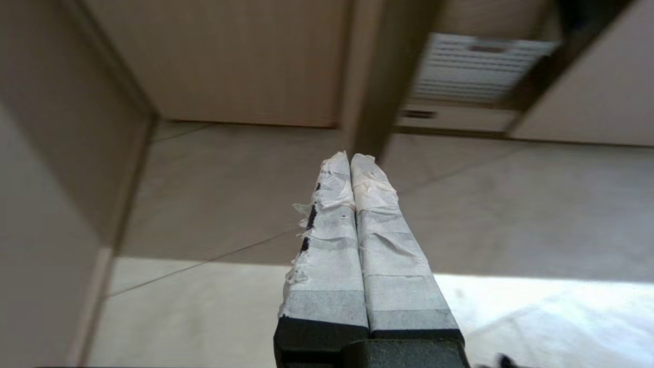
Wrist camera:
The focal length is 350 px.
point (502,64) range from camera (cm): 75.6
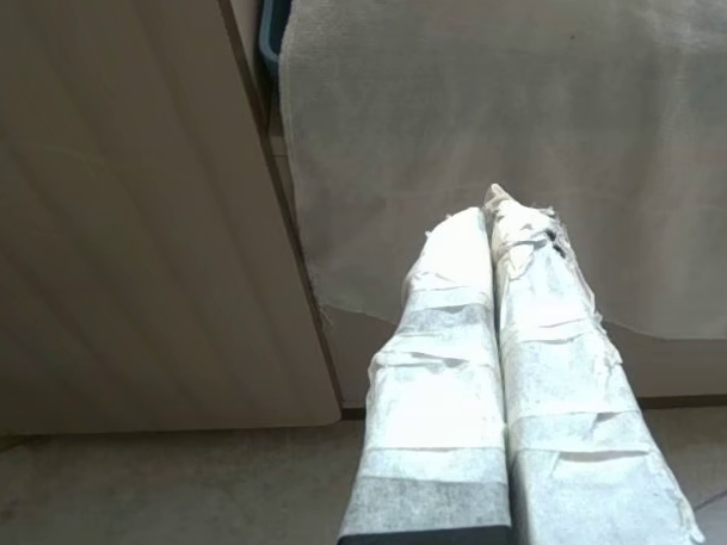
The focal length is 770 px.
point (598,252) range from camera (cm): 47.5
